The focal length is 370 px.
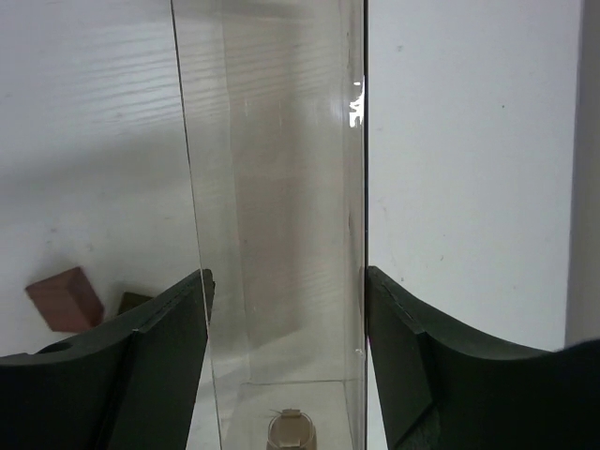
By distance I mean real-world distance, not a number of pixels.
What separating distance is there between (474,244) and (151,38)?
0.264m

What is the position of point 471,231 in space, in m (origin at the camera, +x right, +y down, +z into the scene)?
(0.133, 0.003, 0.291)

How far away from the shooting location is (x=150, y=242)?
0.208 m

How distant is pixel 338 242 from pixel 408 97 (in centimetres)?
11.6

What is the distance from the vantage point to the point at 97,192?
0.632 ft

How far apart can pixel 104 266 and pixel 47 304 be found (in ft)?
0.108

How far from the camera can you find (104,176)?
192 mm

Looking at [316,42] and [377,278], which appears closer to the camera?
[377,278]

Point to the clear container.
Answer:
[281,187]

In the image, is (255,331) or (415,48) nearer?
(255,331)

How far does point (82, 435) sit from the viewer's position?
0.064m

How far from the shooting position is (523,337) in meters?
0.345

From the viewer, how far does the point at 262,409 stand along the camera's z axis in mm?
185

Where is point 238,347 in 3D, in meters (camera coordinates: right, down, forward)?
(-0.031, 0.059, 0.183)

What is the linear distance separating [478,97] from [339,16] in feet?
0.435

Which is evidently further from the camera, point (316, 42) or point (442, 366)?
point (316, 42)

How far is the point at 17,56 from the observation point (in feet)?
0.549

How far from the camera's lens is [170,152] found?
7.88 inches
